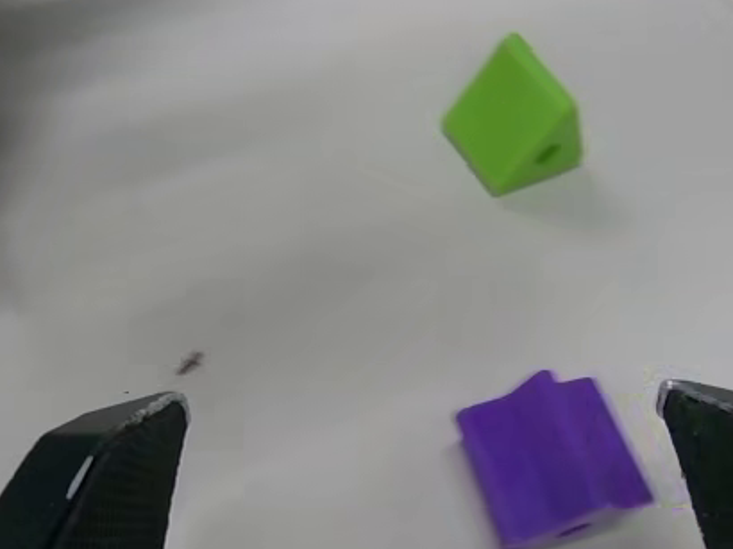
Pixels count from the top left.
(1) Which direction, right or left, would you tug the light green block at (513, 122) to get it nearer the middle of the image?
Solution: left
(2) Using a camera frame where z increases straight out from the lens, is the z value of the light green block at (513, 122) smaller than that of the purple block at (555, 467)?
Solution: no
(3) If the light green block at (513, 122) and the purple block at (555, 467) swapped places, would the light green block at (513, 122) look bigger to the camera afterward?
Solution: yes
